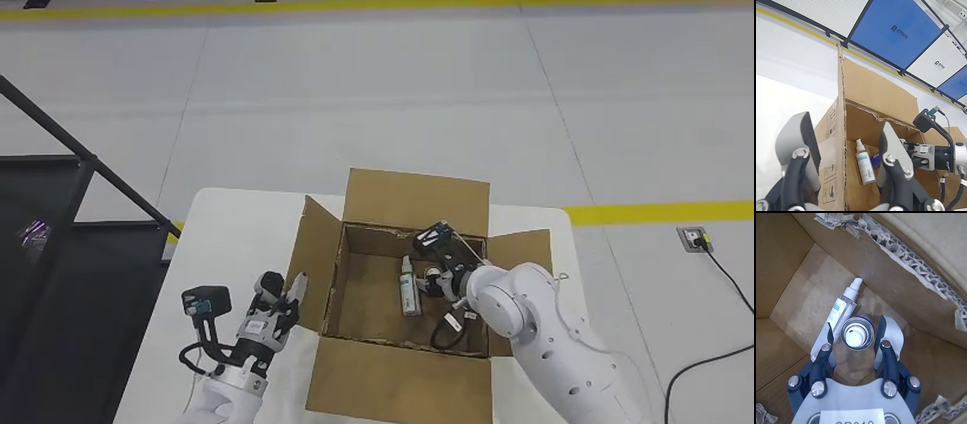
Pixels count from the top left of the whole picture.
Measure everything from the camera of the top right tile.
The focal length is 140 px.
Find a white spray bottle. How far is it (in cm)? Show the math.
Pixel: (865, 162)
Endpoints: (857, 139), (869, 183)
Size in the image = sqrt((869 - 857)^2 + (183 - 139)^2) = 46 px
Physical size: about 13.6 cm
Depth = focal length * physical size / size in the image = 140 * 13.6 / 46 = 41.4 cm
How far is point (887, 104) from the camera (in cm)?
39.2
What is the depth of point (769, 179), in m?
0.30
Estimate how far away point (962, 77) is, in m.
3.64
